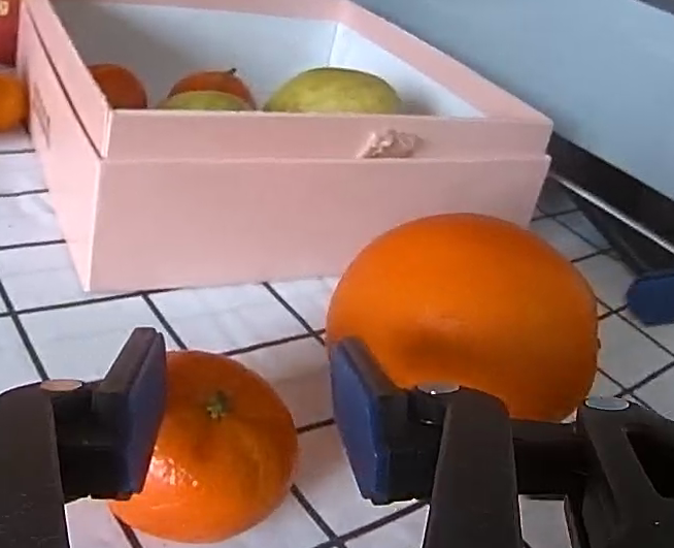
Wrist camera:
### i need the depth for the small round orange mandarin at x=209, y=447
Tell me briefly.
It's roughly 0.161 m from the lens.

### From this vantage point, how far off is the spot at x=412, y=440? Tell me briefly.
Roughly 0.106 m.

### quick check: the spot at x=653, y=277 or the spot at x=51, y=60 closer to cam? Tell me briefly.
The spot at x=653, y=277.

